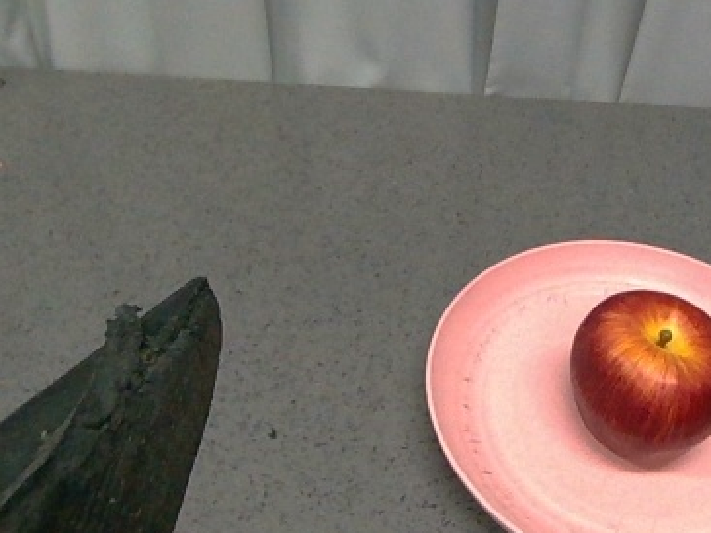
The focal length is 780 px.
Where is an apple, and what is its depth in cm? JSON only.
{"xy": [651, 358], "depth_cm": 36.9}
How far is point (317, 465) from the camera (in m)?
0.39
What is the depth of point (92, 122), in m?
0.65
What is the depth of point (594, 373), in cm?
37.6
